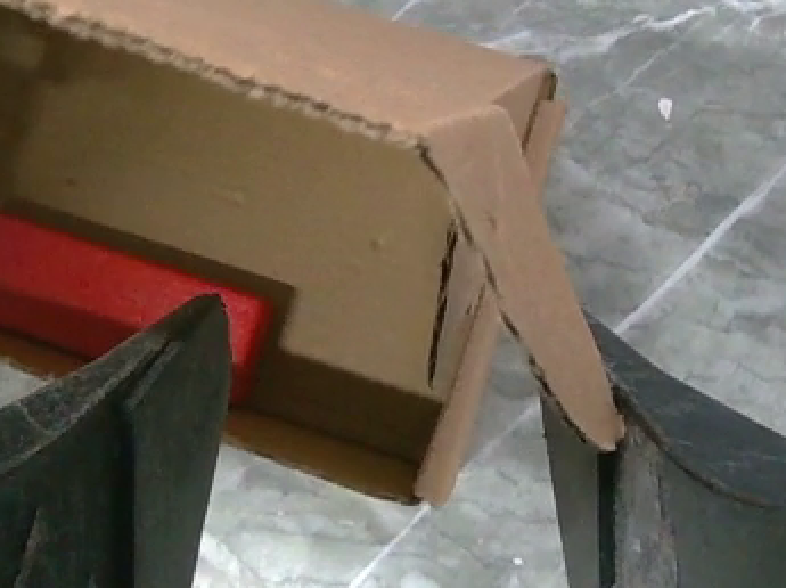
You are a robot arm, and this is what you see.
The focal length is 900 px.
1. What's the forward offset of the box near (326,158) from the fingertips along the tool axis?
Roughly 8.5 centimetres ahead of the tips.
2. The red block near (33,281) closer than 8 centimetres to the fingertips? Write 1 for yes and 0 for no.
0
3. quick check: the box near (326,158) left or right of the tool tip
I'd say left.
